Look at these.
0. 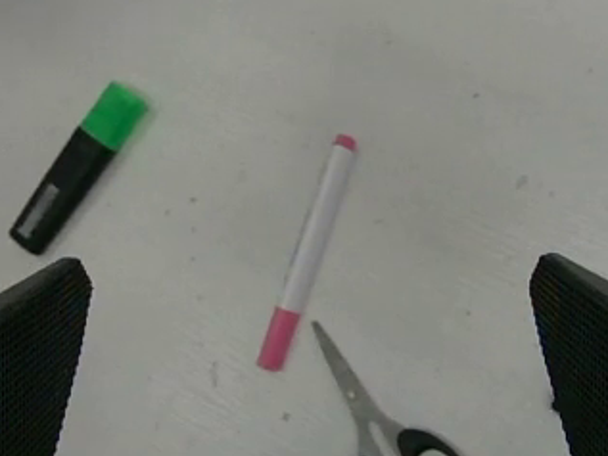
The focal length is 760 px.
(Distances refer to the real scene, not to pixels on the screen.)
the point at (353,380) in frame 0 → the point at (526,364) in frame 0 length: 81 millimetres
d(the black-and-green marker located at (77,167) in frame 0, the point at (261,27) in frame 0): 128 millimetres
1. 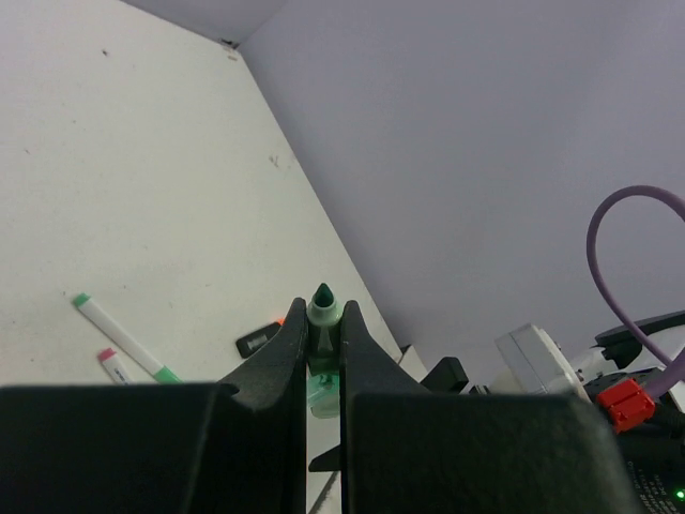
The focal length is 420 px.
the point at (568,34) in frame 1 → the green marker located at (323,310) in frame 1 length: 766 millimetres
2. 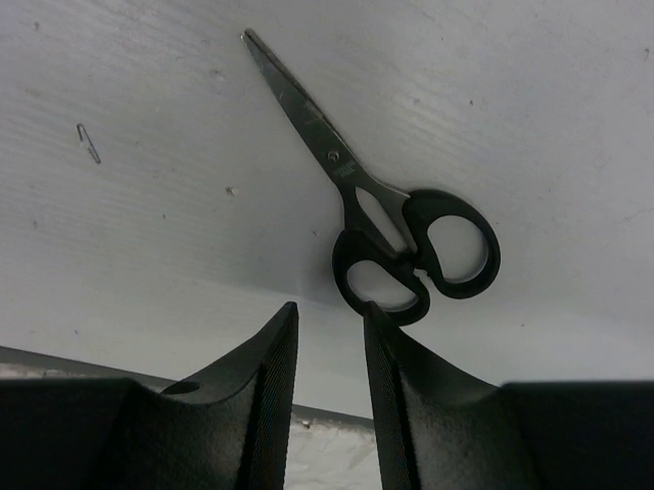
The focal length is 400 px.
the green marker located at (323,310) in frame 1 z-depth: 127 millimetres
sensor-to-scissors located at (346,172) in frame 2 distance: 123 millimetres
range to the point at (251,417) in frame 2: 62 millimetres
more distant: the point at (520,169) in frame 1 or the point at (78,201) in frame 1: the point at (520,169) in frame 1
